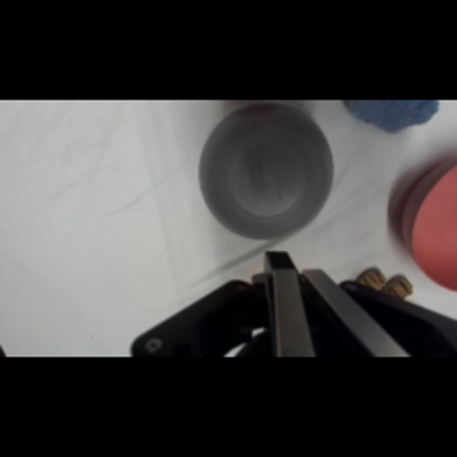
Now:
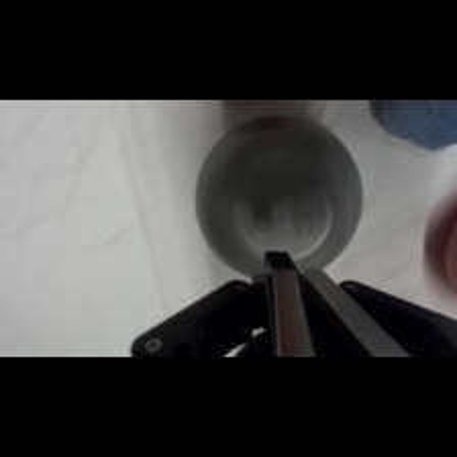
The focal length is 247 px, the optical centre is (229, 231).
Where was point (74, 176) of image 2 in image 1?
[100, 151]
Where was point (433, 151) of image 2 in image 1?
[392, 134]
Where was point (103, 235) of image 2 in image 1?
[122, 202]
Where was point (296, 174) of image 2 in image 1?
[278, 148]
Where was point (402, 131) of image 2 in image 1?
[365, 116]
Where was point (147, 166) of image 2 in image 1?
[160, 143]
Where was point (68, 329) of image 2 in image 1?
[91, 283]
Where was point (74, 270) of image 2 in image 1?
[97, 232]
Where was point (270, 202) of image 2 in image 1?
[258, 171]
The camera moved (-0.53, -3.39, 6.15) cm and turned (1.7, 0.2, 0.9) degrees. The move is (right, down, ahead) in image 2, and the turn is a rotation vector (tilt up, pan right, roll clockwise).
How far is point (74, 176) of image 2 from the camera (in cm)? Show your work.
Match in image 1: (100, 151)
Lens distortion: small
With the camera's turn undone = (100, 151) rotated by (-1.7, -0.2, -0.9) degrees = (99, 161)
Disparity in x = 99 - 74 = 25 px
Pixels from centre = 99 - 229 = -130 px
Depth = (focal length × move right - pixels from centre × move ahead) / disparity = (247 × (-0.53) - (-130) × 6.15) / 25 = (-130.91 - (-799.5)) / 25 = 668.59 / 25 = 26.7 cm
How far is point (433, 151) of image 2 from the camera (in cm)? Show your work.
Match in image 1: (392, 134)
Lens distortion: small
With the camera's turn undone = (392, 134) rotated by (-1.7, -0.2, -0.9) degrees = (387, 140)
Disparity in x = 387 - 433 = -46 px
Pixels from centre = 387 - 229 = 158 px
Depth = (focal length × move right - pixels from centre × move ahead) / disparity = (247 × (-0.53) - 158 × 6.15) / (-46) = (-130.91 - 971.7) / (-46) = -1102.61 / (-46) = 24.0 cm
